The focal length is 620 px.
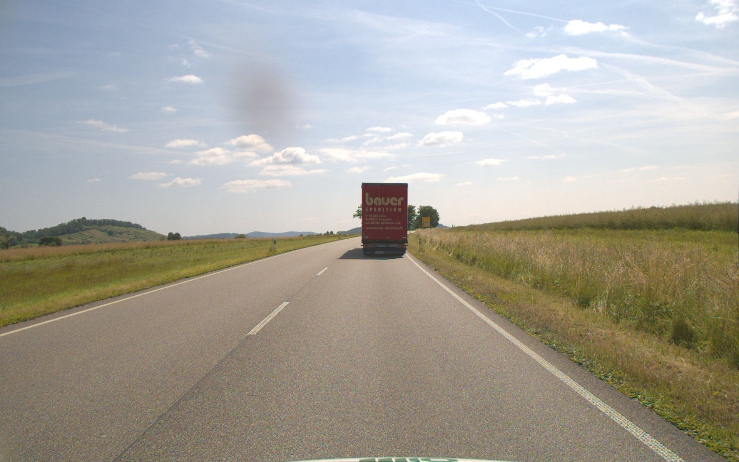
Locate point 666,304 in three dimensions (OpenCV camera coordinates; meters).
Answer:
(4.73, 1.20, 10.13)

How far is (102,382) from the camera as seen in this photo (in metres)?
6.39

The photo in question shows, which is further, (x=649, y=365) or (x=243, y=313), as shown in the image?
(x=243, y=313)

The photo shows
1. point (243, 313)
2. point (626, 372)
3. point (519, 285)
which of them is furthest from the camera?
point (519, 285)

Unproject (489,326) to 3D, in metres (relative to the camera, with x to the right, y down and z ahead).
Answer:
(1.87, 1.55, 10.19)

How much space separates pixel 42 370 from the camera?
709 cm

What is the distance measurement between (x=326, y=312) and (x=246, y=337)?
2.91 m

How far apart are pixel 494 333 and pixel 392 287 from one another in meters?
7.76

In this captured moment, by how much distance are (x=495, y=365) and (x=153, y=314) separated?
7273 mm

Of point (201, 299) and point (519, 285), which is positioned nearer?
point (201, 299)

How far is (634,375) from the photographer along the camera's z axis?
258 inches

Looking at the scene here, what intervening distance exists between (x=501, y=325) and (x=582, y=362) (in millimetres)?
2958

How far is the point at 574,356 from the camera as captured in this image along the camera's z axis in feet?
25.7

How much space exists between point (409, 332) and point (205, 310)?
4717 mm

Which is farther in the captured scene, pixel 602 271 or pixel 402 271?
pixel 402 271

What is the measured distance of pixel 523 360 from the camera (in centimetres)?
745

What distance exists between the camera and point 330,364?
7.14 meters

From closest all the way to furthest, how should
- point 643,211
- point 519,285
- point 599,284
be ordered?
point 599,284, point 519,285, point 643,211

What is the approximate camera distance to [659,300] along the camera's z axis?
10453 millimetres

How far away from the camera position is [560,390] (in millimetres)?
6184

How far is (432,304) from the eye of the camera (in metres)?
12.9

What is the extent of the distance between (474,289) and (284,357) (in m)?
9.49

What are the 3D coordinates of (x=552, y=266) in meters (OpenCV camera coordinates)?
(5.52, 1.17, 19.33)
